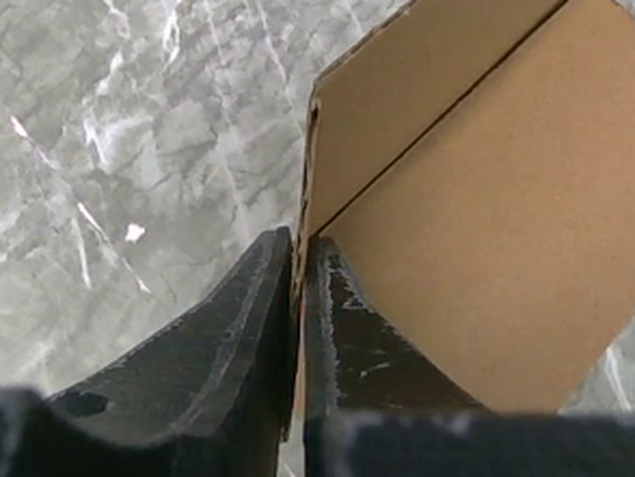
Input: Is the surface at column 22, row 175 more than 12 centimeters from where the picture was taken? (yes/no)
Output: Yes
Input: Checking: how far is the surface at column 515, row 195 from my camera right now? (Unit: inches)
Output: 7.2 inches from the camera.
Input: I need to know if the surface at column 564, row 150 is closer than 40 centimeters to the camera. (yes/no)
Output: Yes
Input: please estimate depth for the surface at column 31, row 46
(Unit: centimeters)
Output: Approximately 30.2 centimeters.
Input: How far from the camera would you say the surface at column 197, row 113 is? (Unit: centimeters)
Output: About 30.0 centimeters from the camera.
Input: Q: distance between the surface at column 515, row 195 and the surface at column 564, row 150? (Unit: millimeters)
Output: Estimated: 18 millimeters.
